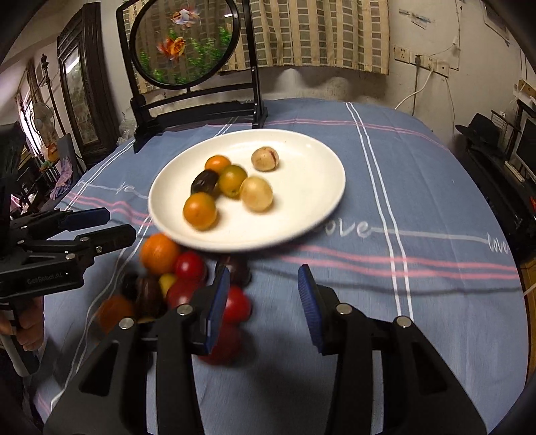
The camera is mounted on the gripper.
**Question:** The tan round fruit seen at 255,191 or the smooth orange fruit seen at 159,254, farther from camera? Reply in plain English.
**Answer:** I think the tan round fruit.

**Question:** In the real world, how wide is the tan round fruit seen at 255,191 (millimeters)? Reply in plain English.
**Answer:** The tan round fruit seen at 255,191: about 39 mm.

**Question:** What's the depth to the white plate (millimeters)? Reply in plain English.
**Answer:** 264 mm.

